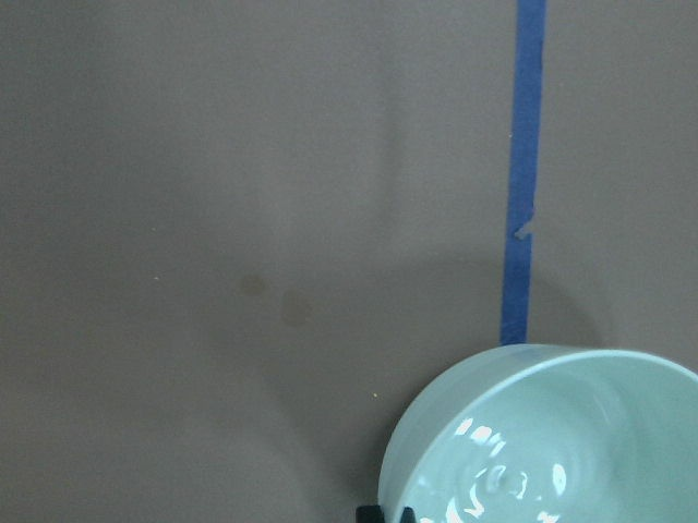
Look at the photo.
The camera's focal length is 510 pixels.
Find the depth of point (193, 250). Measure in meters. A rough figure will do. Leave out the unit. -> 0.17
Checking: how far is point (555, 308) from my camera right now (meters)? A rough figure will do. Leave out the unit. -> 0.18
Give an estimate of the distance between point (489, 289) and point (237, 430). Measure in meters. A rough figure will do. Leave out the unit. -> 0.10
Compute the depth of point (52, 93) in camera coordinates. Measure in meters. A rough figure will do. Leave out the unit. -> 0.15
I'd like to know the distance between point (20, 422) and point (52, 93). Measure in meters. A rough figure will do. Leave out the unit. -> 0.11
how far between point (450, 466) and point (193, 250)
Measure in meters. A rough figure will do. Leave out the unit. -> 0.12
